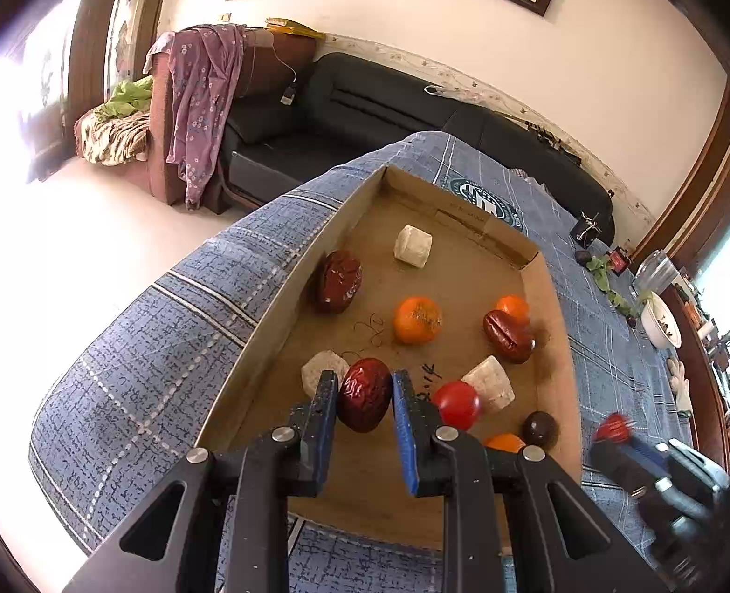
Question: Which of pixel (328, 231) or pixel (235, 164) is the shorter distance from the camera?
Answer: Pixel (328, 231).

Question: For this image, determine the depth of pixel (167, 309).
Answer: Around 14.0 centimetres.

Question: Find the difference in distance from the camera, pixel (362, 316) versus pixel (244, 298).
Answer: Around 2.6 centimetres.

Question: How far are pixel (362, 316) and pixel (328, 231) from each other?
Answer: Around 6.0 centimetres.

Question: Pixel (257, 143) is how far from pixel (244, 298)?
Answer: Around 121.5 centimetres.

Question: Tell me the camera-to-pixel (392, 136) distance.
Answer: Around 122.3 centimetres.

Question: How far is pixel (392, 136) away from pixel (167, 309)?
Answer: Around 135.5 centimetres.

